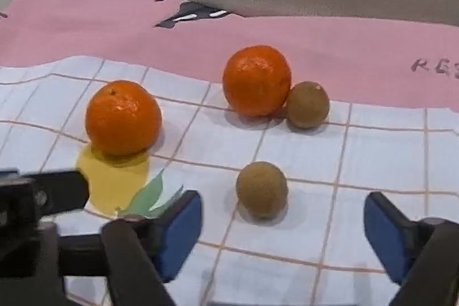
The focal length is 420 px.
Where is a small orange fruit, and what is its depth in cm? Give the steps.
Position in the image: (122, 120)
Edges: (105, 84), (139, 152)
Size in the image = √((139 − 105)² + (152 − 84)²) = 76 px
Actual size ≈ 4.5 cm
Distance = focal length × actual size / size in the image = 420 × 4.5 / 76 = 24.9 cm
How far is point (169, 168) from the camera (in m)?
0.239
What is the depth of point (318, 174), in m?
0.233
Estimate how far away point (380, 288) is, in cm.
17.8
